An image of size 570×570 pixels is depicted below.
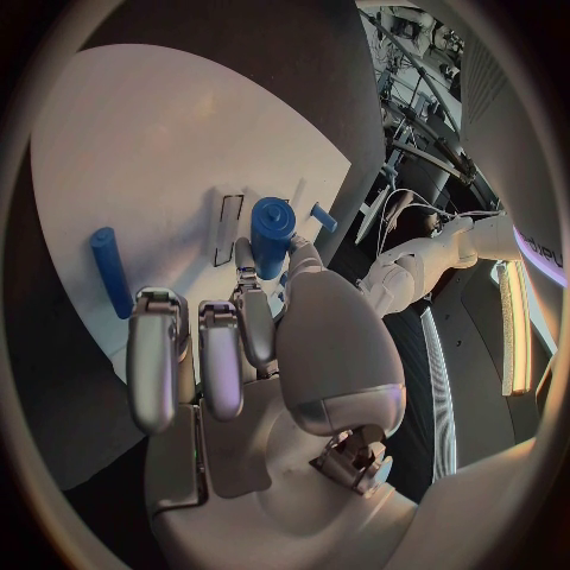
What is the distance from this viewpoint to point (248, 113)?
84 millimetres

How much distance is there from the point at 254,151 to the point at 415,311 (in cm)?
310.7

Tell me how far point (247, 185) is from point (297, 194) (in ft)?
0.276

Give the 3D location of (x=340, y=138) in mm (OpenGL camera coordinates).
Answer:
(87, 171, -187)

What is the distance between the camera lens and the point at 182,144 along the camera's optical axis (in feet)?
0.219

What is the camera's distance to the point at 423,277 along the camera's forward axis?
0.907 ft

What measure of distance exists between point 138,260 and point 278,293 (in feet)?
0.973

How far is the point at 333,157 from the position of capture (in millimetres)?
201

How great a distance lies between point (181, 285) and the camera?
0.124 m

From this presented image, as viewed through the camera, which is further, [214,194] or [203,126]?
[214,194]

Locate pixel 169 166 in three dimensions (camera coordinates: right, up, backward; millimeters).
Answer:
(-63, 54, -68)

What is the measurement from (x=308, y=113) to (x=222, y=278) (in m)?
0.164

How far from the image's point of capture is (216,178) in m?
0.098

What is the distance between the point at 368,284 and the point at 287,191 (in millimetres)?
271

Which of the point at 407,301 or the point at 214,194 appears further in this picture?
the point at 407,301

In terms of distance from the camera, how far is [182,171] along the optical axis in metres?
0.076

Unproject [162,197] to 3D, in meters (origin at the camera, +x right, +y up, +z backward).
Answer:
(-0.070, 0.042, -0.075)

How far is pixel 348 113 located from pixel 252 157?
173mm

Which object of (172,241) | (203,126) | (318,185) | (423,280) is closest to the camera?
(203,126)

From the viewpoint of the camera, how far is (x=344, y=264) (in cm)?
200.5

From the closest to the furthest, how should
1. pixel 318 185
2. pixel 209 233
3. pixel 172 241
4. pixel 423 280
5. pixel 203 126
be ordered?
pixel 203 126 < pixel 172 241 < pixel 209 233 < pixel 318 185 < pixel 423 280

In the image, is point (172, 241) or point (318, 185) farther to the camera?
point (318, 185)

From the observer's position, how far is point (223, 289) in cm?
18.1
